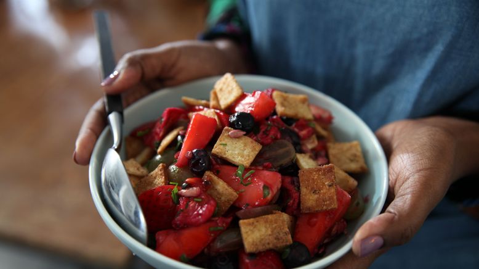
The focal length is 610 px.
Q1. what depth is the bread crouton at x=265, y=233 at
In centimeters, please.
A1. I'd estimate 38.2cm.

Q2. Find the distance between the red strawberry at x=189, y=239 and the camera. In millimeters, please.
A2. Approximately 382mm.

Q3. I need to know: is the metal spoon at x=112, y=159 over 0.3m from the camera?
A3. Yes.

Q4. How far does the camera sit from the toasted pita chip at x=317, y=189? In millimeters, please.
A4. The camera is 400mm from the toasted pita chip at x=317, y=189.

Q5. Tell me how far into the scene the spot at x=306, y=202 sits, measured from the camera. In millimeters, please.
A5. The camera is 401mm from the spot at x=306, y=202.

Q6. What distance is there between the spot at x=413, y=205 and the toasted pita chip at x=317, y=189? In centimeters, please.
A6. My estimate is 6.2cm.

